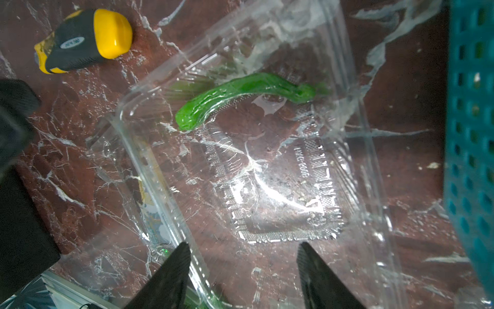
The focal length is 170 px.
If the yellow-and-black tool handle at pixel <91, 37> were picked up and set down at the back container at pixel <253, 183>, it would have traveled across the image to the right.
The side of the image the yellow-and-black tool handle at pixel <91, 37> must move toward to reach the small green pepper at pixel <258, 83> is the right.
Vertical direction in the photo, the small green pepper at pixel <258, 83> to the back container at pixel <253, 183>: down.
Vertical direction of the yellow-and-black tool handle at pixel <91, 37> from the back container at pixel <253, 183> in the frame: up
